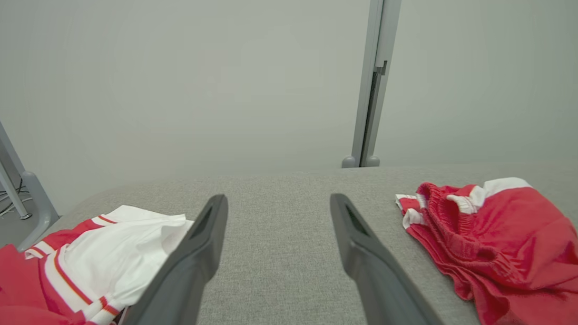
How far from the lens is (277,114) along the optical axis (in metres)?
0.712

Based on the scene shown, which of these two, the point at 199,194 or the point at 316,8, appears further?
the point at 316,8

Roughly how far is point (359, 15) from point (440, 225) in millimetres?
555

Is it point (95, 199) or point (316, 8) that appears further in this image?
point (316, 8)

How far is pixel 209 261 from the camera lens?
77mm

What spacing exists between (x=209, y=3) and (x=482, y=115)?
77.8 cm

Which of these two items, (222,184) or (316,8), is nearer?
(222,184)

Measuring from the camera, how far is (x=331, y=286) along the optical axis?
0.221 m

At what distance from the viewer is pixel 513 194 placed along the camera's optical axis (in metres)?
0.270

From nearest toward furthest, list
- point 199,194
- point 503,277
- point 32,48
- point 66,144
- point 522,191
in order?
point 503,277, point 522,191, point 199,194, point 32,48, point 66,144

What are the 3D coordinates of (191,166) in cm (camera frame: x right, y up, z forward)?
(-28.8, -1.3, 76.1)

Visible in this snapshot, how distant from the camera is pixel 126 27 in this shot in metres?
0.598

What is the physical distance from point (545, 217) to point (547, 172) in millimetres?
274

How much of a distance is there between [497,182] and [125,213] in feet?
1.471

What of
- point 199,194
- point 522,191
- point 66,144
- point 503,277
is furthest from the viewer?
point 66,144

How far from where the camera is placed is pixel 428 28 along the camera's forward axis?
2.115 ft

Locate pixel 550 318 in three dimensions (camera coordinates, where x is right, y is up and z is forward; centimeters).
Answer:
(19.2, -11.4, 17.3)

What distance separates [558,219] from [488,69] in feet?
1.998

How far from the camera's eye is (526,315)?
0.552 ft

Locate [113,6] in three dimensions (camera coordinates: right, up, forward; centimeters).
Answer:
(-38.9, 34.7, 57.8)

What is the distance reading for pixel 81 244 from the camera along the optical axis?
0.730 feet

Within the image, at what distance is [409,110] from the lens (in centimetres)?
73.2

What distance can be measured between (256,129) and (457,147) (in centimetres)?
60.6
